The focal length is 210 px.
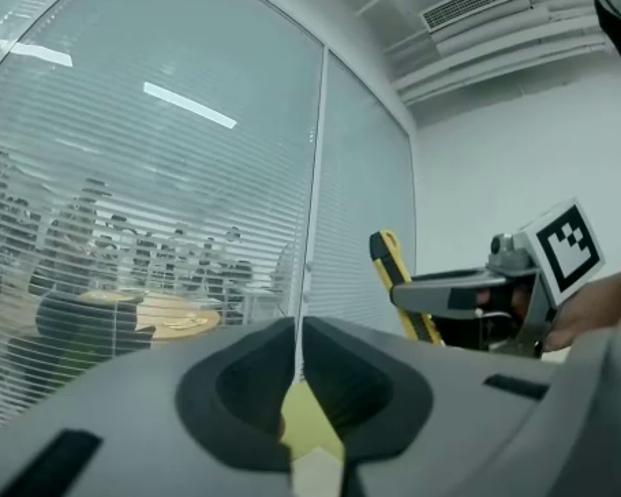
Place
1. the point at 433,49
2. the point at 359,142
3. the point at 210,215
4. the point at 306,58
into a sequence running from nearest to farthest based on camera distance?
the point at 210,215 < the point at 306,58 < the point at 359,142 < the point at 433,49

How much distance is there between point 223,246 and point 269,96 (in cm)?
54.9

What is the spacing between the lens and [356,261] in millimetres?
923

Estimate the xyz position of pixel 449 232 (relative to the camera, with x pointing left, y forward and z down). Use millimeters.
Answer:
(-1035, 1385, -91)

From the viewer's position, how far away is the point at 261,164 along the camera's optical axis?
0.593m

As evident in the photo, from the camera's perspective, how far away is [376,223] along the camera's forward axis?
3.420 ft

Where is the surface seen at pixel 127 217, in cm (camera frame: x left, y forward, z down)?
(41.1, 36.2, -5.7)

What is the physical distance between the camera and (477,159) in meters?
1.307

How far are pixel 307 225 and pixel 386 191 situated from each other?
2.230 feet

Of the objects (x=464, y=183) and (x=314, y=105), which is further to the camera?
(x=464, y=183)

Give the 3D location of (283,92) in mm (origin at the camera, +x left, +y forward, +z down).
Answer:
(98, 641, -591)

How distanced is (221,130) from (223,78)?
194 millimetres

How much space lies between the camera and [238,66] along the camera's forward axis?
508 millimetres

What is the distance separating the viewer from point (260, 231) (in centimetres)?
59.9

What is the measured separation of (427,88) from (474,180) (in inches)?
34.94

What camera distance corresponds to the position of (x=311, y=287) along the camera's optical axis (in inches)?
28.68

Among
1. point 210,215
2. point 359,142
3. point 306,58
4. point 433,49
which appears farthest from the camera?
point 433,49

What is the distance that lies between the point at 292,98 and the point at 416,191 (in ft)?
4.087

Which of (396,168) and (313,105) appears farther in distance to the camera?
(396,168)

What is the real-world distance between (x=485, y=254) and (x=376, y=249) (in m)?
1.514

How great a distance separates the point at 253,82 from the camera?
55.2 cm

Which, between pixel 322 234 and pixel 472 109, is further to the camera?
pixel 472 109

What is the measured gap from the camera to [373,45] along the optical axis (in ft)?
4.096
